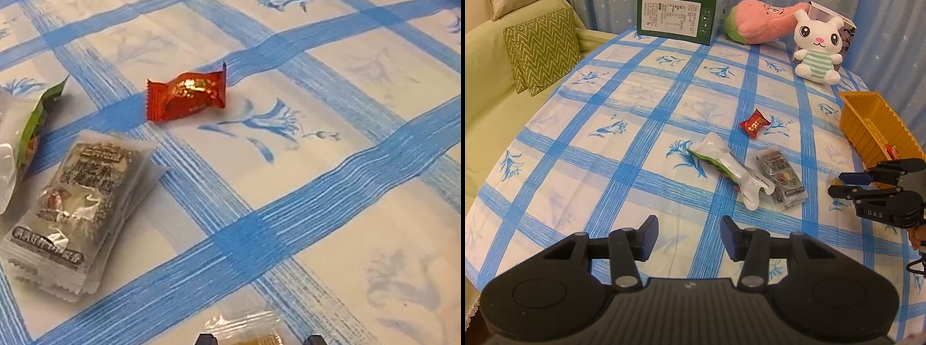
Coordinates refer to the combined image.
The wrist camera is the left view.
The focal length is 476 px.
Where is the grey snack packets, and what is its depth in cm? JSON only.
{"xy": [81, 216], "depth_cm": 18.6}
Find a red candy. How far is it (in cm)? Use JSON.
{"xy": [189, 91], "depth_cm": 24.7}
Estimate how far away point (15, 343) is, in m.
0.171
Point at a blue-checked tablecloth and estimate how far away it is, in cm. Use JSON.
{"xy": [261, 231], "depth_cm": 21.1}
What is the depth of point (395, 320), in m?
0.187
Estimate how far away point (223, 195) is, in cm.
22.3
